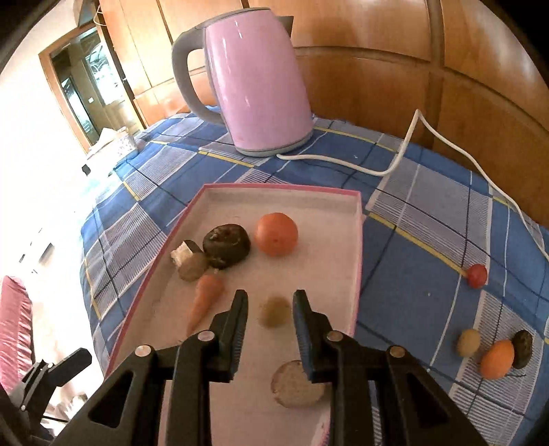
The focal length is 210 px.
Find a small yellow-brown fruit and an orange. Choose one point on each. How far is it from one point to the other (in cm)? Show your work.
Small yellow-brown fruit: pixel (273, 311), depth ~ 16.1 cm
Orange: pixel (276, 234), depth ~ 17.6 cm
Offset in the image plane ~ 6.2 cm
Depth offset = 17.6 - 16.1 = 1.5 cm
Distance = sqrt(offset in the image plane**2 + depth offset**2) = sqrt(6.2**2 + 1.5**2) = 6.4 cm
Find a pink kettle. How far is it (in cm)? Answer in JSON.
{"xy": [252, 79], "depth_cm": 22.1}
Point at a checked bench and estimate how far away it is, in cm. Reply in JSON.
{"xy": [428, 213], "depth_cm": 19.8}
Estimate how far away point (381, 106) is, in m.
0.29
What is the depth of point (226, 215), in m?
0.25
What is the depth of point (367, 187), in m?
0.23
